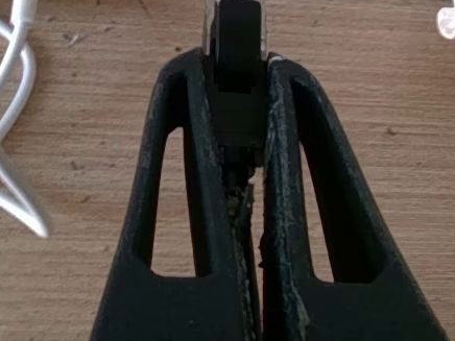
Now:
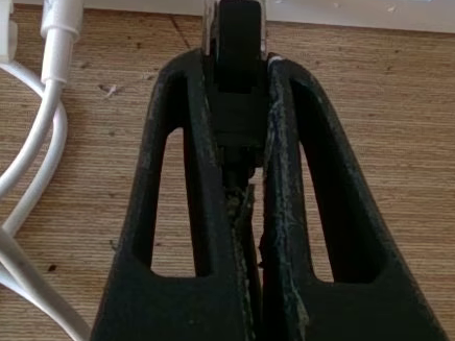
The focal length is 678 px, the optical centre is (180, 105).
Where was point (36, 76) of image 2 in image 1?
[7, 24]
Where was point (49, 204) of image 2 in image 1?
[19, 132]
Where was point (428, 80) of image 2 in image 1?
[349, 32]
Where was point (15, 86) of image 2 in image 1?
out of view
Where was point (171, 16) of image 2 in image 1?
out of view
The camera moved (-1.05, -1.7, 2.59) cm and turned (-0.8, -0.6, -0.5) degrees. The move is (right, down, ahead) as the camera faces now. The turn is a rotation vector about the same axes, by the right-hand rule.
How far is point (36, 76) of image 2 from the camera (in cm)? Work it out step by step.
Match in image 1: (7, 24)
Lens distortion: small
Without the rotation = (7, 24) rotated by (0.8, 0.6, 0.5) degrees = (15, 13)
Parallax in y = 13 - 76 = -63 px
Pixels from centre = 13 - 105 = -92 px
Depth = (focal length * move down - pixels from centre * move ahead) / parallax = (678 * (-1.7) - (-92) * 2.59) / (-63) = (-1152.6 - (-238.28)) / (-63) = -914.32 / (-63) = 14.5 cm
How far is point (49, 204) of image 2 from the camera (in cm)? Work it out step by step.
Match in image 1: (19, 132)
Lens distortion: small
Without the rotation = (19, 132) rotated by (0.8, 0.6, 0.5) degrees = (26, 121)
Parallax in y = 121 - 204 = -83 px
Pixels from centre = 121 - 105 = 16 px
Depth = (focal length * move down - pixels from centre * move ahead) / parallax = (678 * (-1.7) - 16 * 2.59) / (-83) = (-1152.6 - 41.44) / (-83) = -1194.04 / (-83) = 14.4 cm
